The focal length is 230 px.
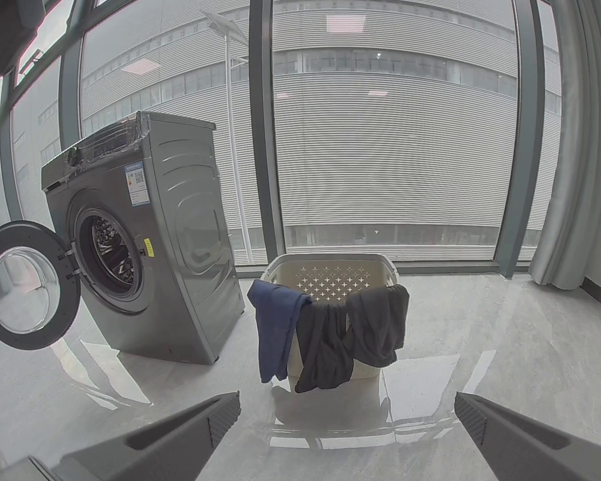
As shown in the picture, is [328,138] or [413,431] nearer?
[413,431]

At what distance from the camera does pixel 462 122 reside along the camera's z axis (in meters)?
1.05

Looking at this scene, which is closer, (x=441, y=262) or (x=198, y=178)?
(x=198, y=178)

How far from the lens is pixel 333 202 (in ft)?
4.31

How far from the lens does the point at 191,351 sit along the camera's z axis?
75.0 centimetres

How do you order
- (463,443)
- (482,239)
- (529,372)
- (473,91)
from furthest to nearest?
(482,239), (473,91), (529,372), (463,443)

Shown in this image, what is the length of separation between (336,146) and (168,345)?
120.2cm

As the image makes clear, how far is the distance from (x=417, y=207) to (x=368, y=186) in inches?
12.38

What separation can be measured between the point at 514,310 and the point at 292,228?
1.32m

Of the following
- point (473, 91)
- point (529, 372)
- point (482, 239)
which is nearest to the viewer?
point (529, 372)

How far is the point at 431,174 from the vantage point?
1175mm

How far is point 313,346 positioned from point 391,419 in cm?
31.9

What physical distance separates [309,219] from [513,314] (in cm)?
122.4

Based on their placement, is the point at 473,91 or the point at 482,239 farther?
the point at 482,239

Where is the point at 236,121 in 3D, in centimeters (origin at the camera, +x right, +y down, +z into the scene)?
(-35.7, -64.8, 121.0)

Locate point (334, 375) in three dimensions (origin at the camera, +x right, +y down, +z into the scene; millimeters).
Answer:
(84, 368, 557)

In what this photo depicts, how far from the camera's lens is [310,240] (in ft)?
4.61

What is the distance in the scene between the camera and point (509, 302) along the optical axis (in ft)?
2.90

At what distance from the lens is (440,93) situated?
1025mm

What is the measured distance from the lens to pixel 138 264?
657 millimetres

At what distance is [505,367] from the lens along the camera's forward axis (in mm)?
544

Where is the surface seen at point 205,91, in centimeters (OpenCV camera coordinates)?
(-54.2, -83.2, 116.8)

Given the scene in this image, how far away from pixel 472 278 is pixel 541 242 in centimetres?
52.0
